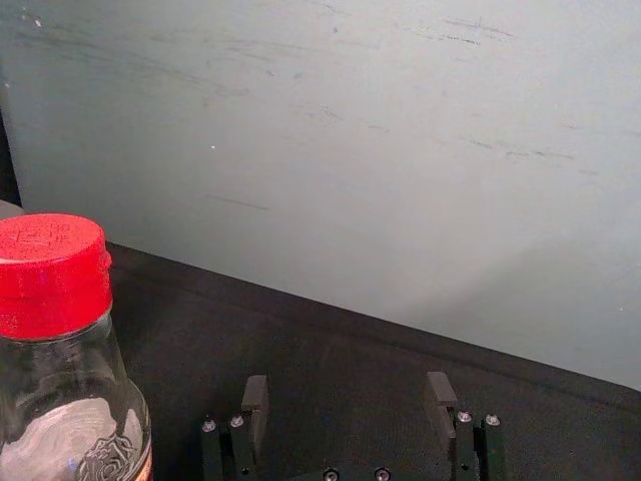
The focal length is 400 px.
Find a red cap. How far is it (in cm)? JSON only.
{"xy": [54, 256], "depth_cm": 9.3}
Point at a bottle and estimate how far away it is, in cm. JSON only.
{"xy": [74, 416], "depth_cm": 12.0}
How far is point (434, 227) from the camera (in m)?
0.640
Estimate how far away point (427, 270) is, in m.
0.673
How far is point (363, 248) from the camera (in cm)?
68.3
